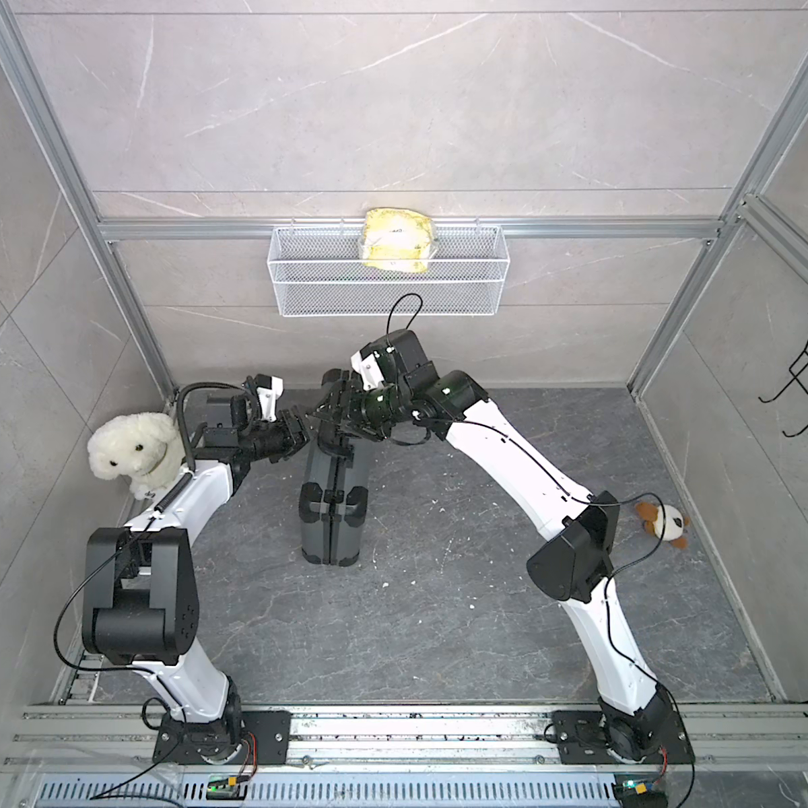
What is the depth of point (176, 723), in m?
0.633
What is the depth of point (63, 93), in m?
0.776
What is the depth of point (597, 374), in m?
1.253
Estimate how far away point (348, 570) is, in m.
0.929
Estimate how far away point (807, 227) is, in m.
0.786
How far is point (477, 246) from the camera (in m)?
0.949
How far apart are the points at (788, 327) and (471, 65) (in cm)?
67.7
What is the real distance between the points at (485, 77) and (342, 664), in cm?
96.8
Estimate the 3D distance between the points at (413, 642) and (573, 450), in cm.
56.9
